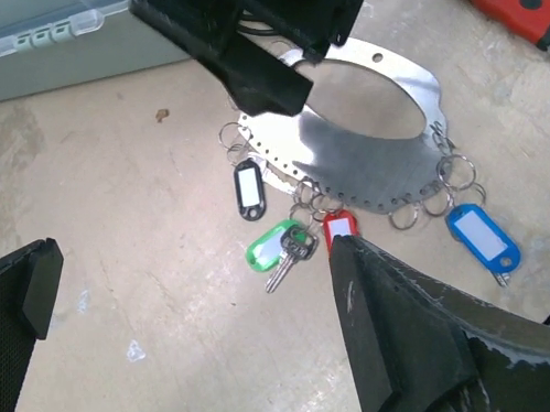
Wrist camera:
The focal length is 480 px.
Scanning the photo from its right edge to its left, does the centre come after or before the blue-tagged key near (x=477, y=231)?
After.

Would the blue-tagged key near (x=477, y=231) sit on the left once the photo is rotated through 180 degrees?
Yes.

